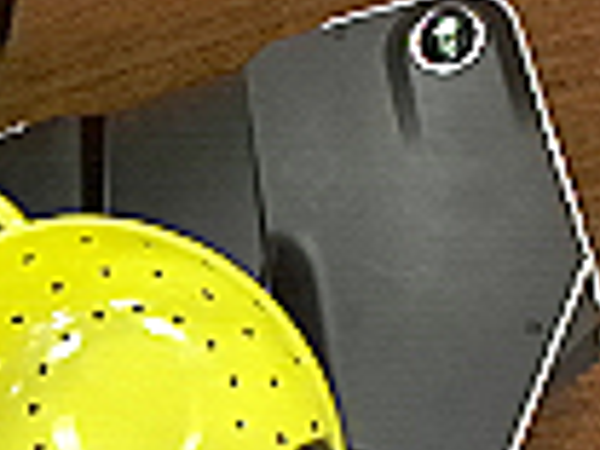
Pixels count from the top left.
[request] Based on this photo, what's the distance between the spot at pixel (x=216, y=175) and the spot at pixel (x=487, y=331) in centimetres?
[reply] 28.3
[request] Based on this photo, what's the distance between the spot at pixel (x=337, y=95) and the spot at pixel (x=256, y=25) in centimetres?
[reply] 32.3
[request] Based on this photo, what's the distance between the spot at pixel (x=135, y=193) and the spot at pixel (x=325, y=274) in centimetres?
[reply] 24.4
